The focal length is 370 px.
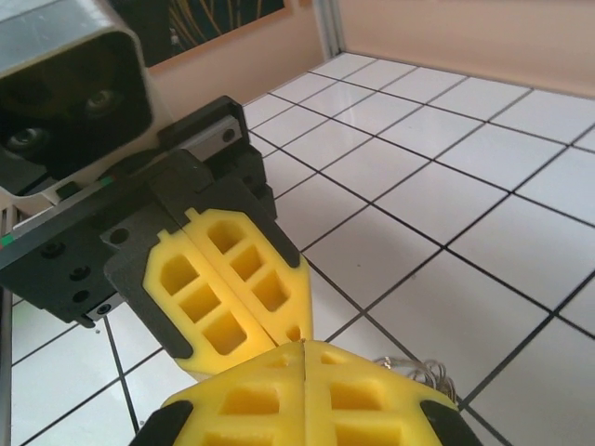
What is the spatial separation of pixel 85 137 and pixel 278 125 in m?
0.529

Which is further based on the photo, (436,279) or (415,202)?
(415,202)

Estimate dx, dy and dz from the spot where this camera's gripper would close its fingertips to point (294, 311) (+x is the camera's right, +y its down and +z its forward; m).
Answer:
(-0.003, -0.008, 0.022)

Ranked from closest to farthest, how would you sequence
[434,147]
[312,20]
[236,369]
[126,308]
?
[236,369] → [126,308] → [434,147] → [312,20]

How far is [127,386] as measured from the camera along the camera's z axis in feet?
1.047

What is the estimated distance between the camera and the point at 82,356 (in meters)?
0.357

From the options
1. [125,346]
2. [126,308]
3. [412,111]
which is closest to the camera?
[125,346]

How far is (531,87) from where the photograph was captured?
496 millimetres

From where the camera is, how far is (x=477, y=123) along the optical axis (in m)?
0.469

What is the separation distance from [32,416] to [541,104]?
0.649m

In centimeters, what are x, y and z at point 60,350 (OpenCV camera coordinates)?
(-24.0, 12.6, 36.9)

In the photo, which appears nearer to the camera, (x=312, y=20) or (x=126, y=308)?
(x=126, y=308)

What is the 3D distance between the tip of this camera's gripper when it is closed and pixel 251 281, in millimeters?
34

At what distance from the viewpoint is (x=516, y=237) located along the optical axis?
32.8cm

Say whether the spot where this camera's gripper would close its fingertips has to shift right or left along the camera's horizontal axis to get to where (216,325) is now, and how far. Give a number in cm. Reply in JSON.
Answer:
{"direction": "left", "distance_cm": 2.7}

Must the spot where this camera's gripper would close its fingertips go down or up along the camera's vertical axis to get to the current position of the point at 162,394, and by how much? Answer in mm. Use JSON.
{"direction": "down", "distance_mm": 106}

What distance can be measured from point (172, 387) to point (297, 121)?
1.443ft

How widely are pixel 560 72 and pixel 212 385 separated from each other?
0.608 meters

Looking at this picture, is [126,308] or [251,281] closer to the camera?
[251,281]

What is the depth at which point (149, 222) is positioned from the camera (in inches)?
4.83

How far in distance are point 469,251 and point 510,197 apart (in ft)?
0.274

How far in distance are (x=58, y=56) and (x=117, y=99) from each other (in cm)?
2.2

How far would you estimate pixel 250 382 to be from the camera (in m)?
0.071

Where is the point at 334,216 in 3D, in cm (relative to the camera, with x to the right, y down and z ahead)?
(4.1, -1.1, 41.0)

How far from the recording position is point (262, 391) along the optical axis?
71 mm

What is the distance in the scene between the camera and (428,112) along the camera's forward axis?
1.695 ft

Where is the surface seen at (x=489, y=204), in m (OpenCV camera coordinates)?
(0.191, -0.022, 0.364)
